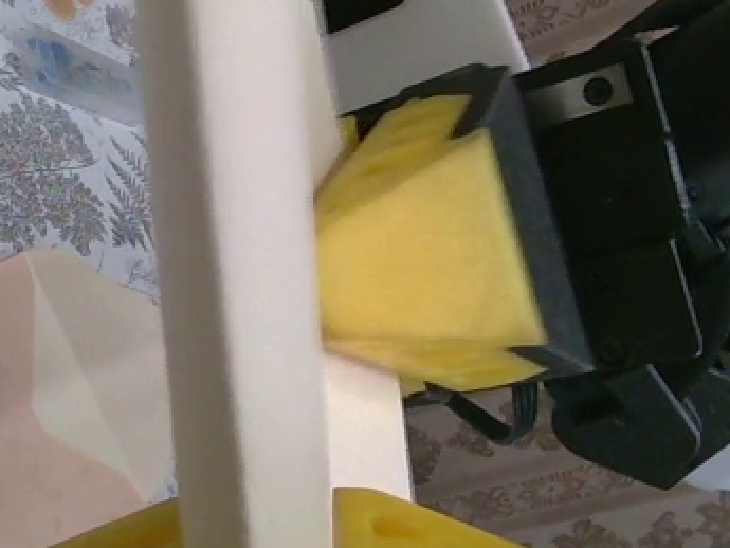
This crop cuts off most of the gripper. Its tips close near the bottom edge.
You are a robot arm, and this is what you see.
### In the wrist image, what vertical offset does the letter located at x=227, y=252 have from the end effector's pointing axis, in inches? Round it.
Up by 2 inches.

